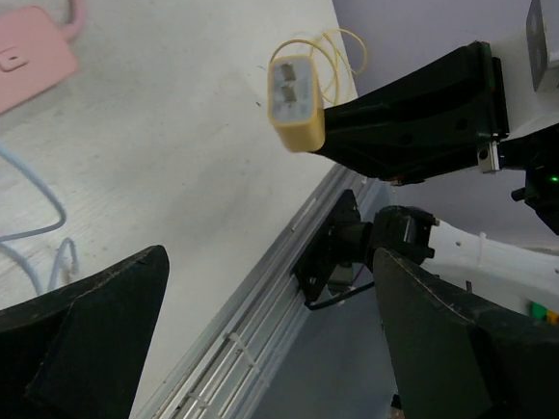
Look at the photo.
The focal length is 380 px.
* **point (489, 282) observed depth:** 18.8 inches
* **point (179, 53) camera distance:** 14.1 inches
* **more distant of point (179, 169) / point (288, 242):** Point (288, 242)
